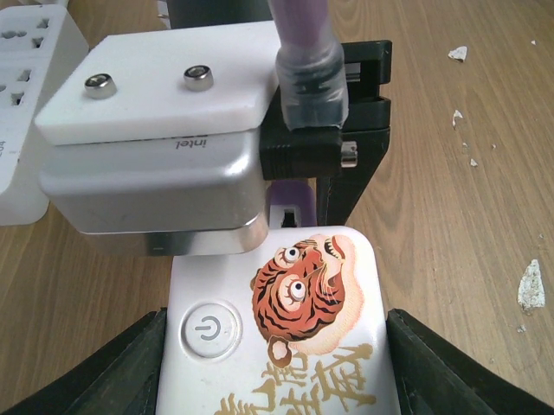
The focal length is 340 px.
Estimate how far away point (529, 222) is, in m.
0.19
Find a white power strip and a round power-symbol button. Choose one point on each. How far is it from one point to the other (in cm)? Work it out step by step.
White power strip: pixel (43, 45), depth ≈ 22.1 cm
Round power-symbol button: pixel (210, 332), depth ≈ 8.2 cm
Offset across the image ≈ 19.5 cm
Depth offset = 22.1 - 8.2 = 13.9 cm
Straight-line distance = √(offset across the image² + depth offset²) = √(19.5² + 13.9²) = 23.9 cm
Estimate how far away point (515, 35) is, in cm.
26.5
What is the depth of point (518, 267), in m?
0.18
